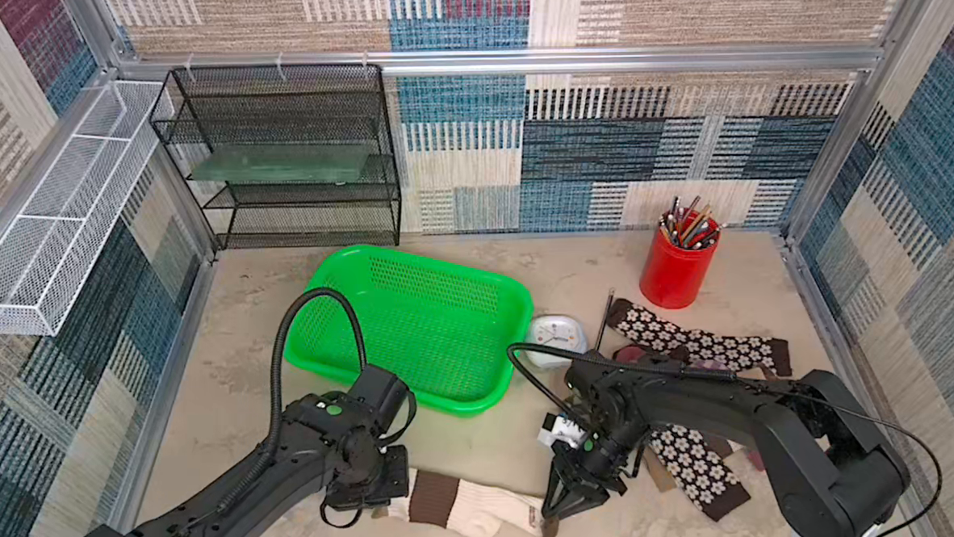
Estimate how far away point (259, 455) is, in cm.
53.2
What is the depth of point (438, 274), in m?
1.060
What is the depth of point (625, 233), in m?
1.268
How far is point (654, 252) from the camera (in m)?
1.067
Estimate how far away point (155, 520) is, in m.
0.466
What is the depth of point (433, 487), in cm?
86.9
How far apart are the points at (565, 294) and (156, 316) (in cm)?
73.3
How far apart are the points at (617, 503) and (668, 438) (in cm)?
12.8
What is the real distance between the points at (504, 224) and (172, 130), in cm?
61.7
